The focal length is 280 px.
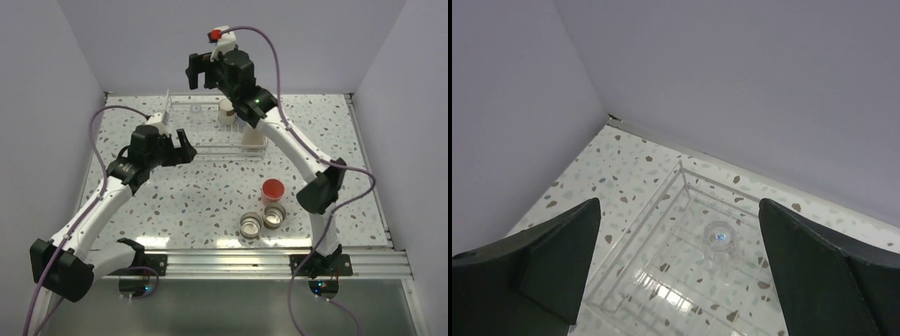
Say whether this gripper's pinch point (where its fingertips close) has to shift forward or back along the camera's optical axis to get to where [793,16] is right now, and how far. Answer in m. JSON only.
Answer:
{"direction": "forward", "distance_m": 0.174}

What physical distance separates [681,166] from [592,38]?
1.078 feet

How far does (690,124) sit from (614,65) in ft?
0.68

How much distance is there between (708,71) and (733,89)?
2.07 inches

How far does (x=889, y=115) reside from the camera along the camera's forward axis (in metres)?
0.35

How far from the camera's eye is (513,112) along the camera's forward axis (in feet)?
1.80

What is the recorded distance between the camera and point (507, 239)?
0.301 feet

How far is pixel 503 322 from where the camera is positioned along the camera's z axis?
73 millimetres

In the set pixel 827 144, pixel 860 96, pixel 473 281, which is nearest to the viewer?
pixel 473 281

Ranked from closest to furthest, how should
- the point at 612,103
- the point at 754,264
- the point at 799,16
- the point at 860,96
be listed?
the point at 799,16
the point at 860,96
the point at 754,264
the point at 612,103

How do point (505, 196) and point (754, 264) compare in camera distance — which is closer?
point (754, 264)

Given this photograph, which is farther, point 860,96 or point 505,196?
point 505,196

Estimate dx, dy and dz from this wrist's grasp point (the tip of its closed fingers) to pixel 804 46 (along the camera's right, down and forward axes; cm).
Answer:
(15.5, -17.6, 19.4)

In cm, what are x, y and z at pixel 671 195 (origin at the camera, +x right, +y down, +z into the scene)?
(-2.1, 4.8, 58.2)

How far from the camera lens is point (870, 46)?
0.997ft

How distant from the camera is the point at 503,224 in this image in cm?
61.2

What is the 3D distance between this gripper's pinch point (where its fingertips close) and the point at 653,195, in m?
0.39

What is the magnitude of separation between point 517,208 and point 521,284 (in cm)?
64.7

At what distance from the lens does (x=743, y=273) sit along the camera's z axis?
1.548ft

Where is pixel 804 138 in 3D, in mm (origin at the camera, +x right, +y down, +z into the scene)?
(205, -56, 458)

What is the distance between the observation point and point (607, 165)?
0.66 meters

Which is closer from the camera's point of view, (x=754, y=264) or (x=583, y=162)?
(x=754, y=264)

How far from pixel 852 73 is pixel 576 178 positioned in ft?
1.86

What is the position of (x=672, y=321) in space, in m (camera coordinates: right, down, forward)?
(-0.014, 0.244, 0.447)

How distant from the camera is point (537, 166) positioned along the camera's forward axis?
641 mm

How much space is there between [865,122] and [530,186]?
0.67 meters

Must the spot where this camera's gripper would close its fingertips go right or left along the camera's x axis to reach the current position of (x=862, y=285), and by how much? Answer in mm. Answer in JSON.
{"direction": "right", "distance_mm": 42}
